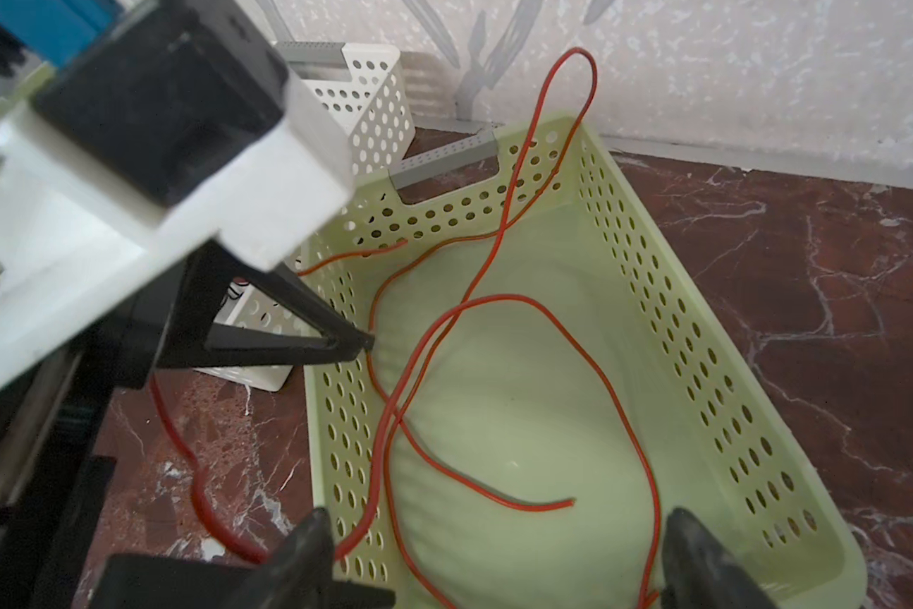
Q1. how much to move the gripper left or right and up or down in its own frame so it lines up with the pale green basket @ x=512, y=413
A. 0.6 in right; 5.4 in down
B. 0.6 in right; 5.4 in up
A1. A

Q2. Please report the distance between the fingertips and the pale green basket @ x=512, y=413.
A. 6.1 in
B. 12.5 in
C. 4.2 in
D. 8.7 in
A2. D

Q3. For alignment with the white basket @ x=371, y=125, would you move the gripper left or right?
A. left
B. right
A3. A

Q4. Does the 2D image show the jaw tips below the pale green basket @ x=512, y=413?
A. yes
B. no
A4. A

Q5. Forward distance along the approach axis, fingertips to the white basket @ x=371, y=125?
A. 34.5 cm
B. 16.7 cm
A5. A

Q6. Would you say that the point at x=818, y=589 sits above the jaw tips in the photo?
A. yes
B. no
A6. B

